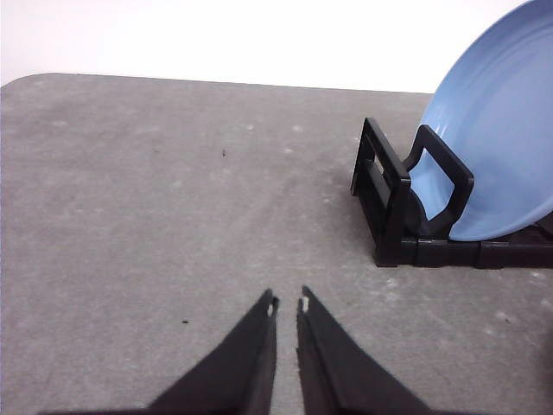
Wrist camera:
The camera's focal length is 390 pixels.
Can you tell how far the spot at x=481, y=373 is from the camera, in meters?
0.237
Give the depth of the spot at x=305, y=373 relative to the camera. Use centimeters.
10.1
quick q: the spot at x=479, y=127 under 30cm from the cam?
No.
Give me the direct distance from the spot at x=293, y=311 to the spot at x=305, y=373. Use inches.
6.6
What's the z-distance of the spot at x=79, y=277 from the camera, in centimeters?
28.0
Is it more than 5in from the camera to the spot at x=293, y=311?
Yes.
